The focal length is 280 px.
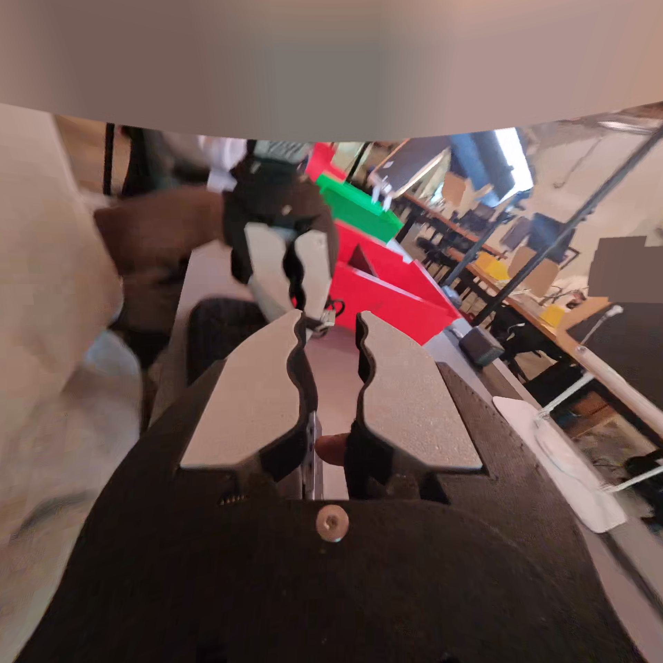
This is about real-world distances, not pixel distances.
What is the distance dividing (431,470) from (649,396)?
1.779 ft

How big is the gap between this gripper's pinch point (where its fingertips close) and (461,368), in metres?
0.509

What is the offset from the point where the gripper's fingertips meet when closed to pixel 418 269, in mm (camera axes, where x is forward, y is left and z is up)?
(442, -183, 122)

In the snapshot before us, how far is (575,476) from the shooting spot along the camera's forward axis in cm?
45.7

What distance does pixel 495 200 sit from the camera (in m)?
0.841

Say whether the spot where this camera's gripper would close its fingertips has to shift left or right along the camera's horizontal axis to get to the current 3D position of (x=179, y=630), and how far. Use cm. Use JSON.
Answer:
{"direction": "left", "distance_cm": 2.1}

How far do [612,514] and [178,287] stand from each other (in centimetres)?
73.5

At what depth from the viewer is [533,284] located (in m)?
1.828

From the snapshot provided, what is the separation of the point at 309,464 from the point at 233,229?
0.203 m

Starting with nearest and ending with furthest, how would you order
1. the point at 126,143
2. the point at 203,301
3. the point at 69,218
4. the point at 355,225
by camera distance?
the point at 69,218 → the point at 203,301 → the point at 355,225 → the point at 126,143

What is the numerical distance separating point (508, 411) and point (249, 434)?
23.03 inches

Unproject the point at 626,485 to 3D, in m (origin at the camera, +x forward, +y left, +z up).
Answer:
(0.430, -0.455, -0.238)

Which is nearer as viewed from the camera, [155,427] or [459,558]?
[459,558]

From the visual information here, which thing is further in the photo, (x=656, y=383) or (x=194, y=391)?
(x=656, y=383)

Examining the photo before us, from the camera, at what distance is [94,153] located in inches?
82.88

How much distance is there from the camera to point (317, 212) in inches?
8.95

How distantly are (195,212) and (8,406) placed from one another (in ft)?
0.733

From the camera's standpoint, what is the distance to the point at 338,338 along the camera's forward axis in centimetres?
42.8

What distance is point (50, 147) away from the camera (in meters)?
0.152

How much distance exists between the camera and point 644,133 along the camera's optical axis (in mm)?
3719

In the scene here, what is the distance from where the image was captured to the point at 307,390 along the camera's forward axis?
0.287m

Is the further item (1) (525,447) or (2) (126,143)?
(2) (126,143)

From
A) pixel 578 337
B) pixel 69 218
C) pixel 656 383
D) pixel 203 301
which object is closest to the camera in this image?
pixel 69 218

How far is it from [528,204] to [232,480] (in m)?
6.202

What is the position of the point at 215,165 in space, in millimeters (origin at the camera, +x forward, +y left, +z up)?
(733, 306, 436)

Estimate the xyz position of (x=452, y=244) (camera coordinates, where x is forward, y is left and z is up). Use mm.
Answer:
(2558, -1116, 802)

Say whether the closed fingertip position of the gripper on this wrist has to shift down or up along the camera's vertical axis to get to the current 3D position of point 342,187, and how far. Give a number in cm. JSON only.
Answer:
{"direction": "up", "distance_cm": 54.3}
